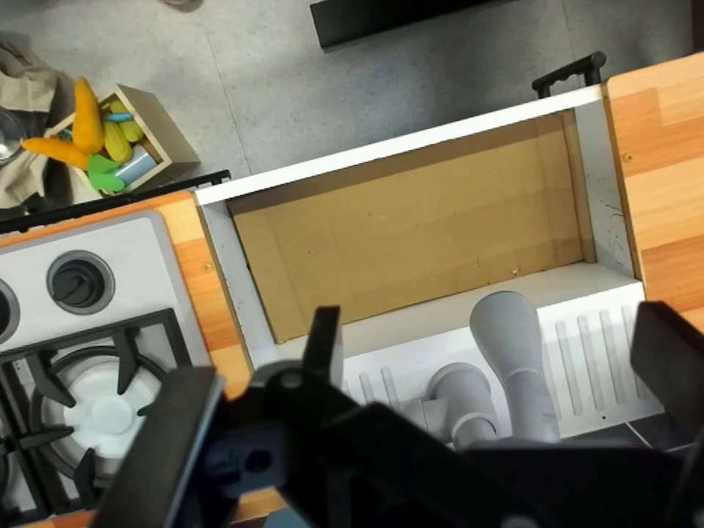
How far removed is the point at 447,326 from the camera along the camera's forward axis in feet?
1.52

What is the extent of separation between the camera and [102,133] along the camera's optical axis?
859 millimetres

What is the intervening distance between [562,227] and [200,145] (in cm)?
71.2

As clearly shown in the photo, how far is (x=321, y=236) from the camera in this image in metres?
0.54

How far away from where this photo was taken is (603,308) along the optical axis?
43.0 cm

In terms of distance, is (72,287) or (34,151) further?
(34,151)

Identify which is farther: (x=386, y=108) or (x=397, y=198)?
(x=386, y=108)

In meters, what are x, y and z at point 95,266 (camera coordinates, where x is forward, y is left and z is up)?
(0.439, 0.199, -0.002)

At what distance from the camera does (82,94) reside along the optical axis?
852mm

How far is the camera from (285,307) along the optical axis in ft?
1.83

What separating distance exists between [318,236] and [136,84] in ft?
2.15

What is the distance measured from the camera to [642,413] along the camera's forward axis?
43.9 centimetres

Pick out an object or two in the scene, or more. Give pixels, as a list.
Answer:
- nozzle [510, 336]

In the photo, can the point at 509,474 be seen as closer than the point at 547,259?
Yes

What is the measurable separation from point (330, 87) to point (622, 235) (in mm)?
676

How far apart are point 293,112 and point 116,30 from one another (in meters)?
0.34

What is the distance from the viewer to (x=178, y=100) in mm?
1006

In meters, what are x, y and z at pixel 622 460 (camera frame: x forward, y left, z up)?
(0.091, -0.048, -0.035)
